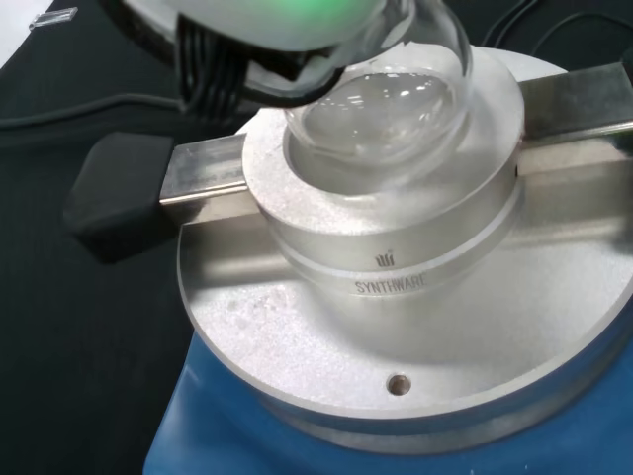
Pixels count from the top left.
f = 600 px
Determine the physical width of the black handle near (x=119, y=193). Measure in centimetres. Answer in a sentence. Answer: From the image, the width of the black handle near (x=119, y=193) is estimated at 2.8 cm.
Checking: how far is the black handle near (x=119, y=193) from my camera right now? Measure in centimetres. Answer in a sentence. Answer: From where the picture was taken, the black handle near (x=119, y=193) is about 18.3 cm away.
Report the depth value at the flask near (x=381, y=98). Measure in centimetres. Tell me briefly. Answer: The depth of the flask near (x=381, y=98) is 15.4 cm.
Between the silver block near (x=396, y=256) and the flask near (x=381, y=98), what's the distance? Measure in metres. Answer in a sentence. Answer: The direct distance between the silver block near (x=396, y=256) and the flask near (x=381, y=98) works out to 0.041 m.
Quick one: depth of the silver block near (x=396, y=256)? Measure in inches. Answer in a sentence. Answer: The distance from the camera to the silver block near (x=396, y=256) is 6.0 in.
